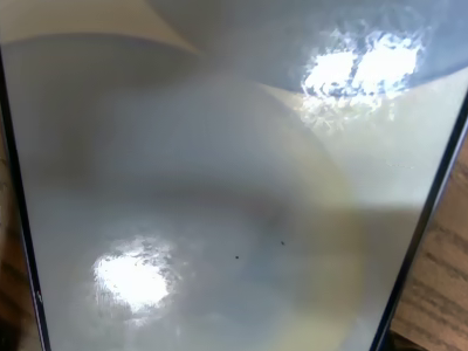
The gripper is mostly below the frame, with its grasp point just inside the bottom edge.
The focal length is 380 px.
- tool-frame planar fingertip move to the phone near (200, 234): Right by 3 millimeters, up by 35 millimeters
